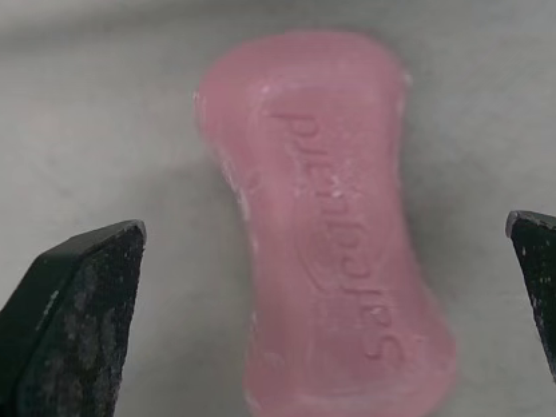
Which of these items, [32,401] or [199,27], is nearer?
[32,401]

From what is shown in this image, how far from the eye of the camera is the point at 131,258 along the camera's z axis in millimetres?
92

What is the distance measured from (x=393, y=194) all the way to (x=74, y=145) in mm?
70

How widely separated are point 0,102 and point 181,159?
1.65 inches

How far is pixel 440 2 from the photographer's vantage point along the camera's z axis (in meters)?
0.128

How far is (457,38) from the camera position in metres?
0.127

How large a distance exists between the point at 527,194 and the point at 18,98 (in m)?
0.120

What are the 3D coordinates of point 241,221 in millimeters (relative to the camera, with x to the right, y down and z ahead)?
(-8, 3, 117)

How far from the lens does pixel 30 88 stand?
0.116m

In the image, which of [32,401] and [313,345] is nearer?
[32,401]

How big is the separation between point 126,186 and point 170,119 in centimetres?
1.8

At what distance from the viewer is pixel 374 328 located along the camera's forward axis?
100mm

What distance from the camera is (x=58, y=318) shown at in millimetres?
65

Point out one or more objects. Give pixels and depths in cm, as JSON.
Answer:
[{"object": "soap", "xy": [325, 249], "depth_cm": 10.1}]

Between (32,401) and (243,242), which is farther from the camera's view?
(243,242)

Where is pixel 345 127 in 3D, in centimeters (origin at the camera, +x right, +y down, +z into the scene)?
(1.3, -1.6, 10.2)

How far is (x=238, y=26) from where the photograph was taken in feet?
0.402

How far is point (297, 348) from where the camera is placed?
0.102 metres
